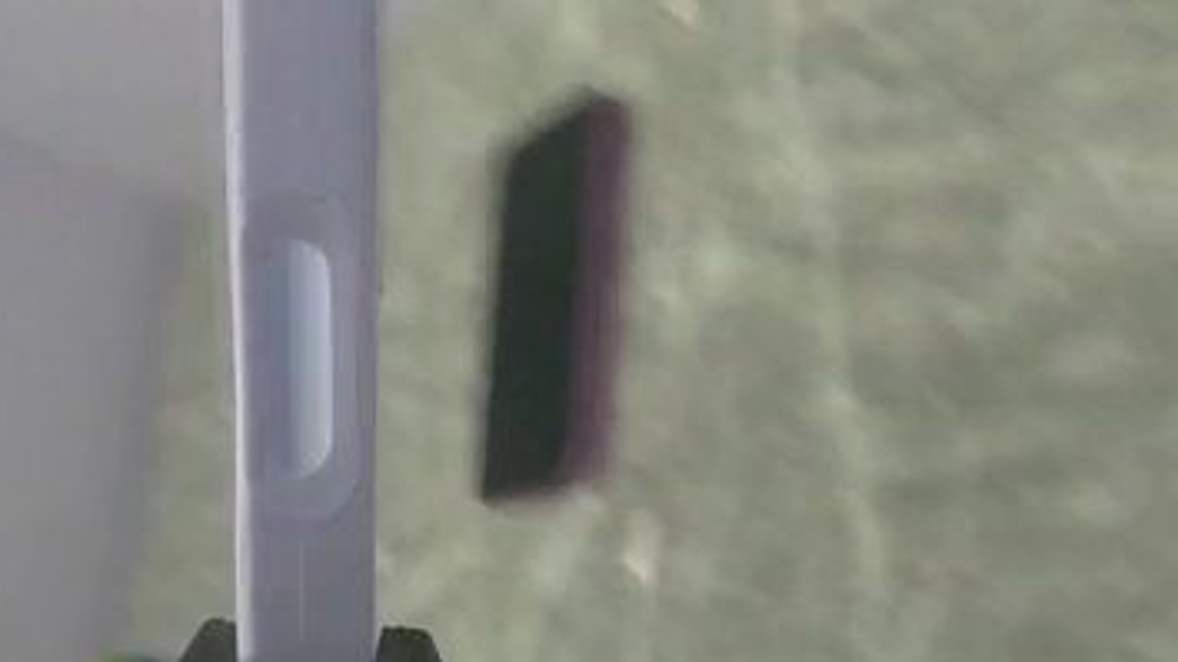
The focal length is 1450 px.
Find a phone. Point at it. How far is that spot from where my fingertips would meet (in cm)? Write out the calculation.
Where the fingertips would meet: pixel (323, 654), depth: about 14.9 cm
Phone: pixel (564, 164), depth: about 53.7 cm
Ahead = object depth - fingertip depth = 53.7 - 14.9 = 38.8 cm
Right of the fingertips: about 7.5 cm
Down from the fingertips: about -13.3 cm
Distance = sqrt(ahead^2 + right^2 + down^2) = sqrt(38.8^2 + 7.5^2 + (-13.3)^2) = 41.7 cm
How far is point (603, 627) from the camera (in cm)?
46.8
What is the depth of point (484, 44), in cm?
62.4
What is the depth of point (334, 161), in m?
0.117
